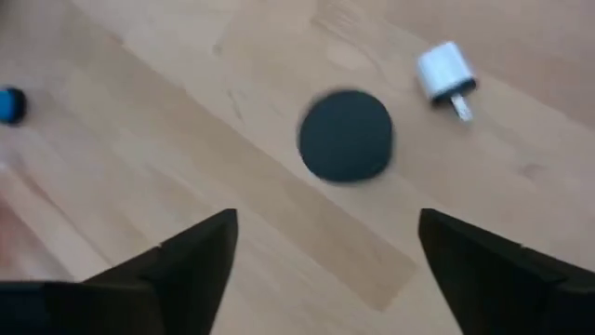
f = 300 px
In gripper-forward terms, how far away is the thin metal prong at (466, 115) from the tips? 102 millimetres in the pointing direction.
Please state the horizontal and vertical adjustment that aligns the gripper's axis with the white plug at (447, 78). Move the gripper 83 millimetres to the right and 43 millimetres up.
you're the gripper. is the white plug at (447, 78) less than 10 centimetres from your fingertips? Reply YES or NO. NO
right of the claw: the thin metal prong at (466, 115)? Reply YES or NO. YES
